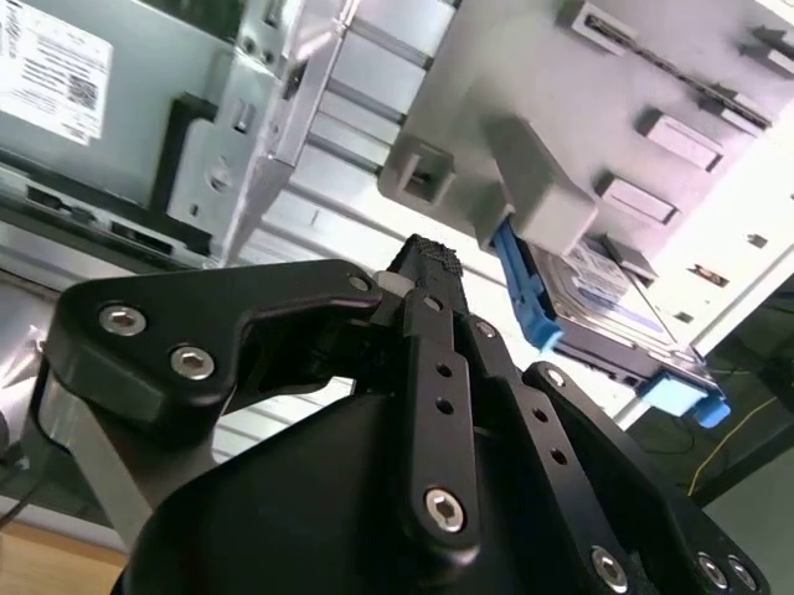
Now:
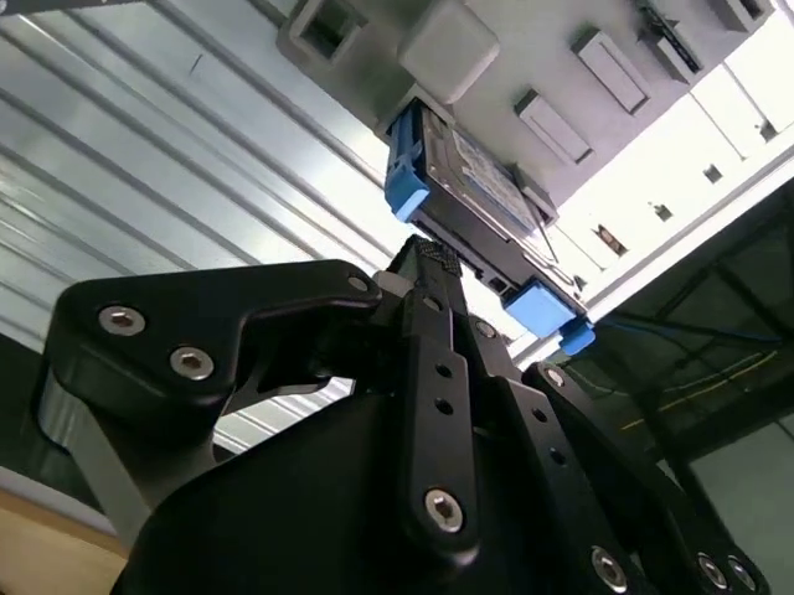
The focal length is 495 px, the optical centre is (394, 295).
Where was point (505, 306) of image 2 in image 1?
[640, 396]
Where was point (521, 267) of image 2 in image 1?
[648, 364]
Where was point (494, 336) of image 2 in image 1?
on the gripper
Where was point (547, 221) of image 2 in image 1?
[648, 284]
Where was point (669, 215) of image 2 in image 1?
[763, 241]
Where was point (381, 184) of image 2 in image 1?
[485, 275]
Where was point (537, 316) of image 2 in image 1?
[671, 402]
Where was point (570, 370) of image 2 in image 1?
hidden
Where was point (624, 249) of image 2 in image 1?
[725, 281]
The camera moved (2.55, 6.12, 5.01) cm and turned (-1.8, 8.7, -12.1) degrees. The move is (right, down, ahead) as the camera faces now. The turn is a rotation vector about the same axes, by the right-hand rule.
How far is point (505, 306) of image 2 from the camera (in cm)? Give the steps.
Same point in image 1: (640, 396)
Lens distortion: small
With the camera's turn undone = (640, 396) rotated by (1.8, -8.7, 12.1) degrees = (529, 413)
Shift in y = 413 - 306 = 107 px
Pixels from centre = 413 - 295 = 118 px
Depth = (focal length × move down - pixels from centre × move ahead) / shift = (495 × 6.12 - 118 × 5.01) / 107 = (3029.4 - 591.18) / 107 = 2438.22 / 107 = 22.8 cm
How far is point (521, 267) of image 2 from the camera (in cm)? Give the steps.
Same point in image 1: (648, 364)
Lens distortion: small
With the camera's turn undone = (648, 364) rotated by (1.8, -8.7, 12.1) degrees = (542, 385)
Shift in y = 385 - 267 = 118 px
Pixels from centre = 385 - 295 = 90 px
Depth = (focal length × move down - pixels from centre × move ahead) / shift = (495 × 6.12 - 90 × 5.01) / 118 = (3029.4 - 450.9) / 118 = 2578.5 / 118 = 21.9 cm
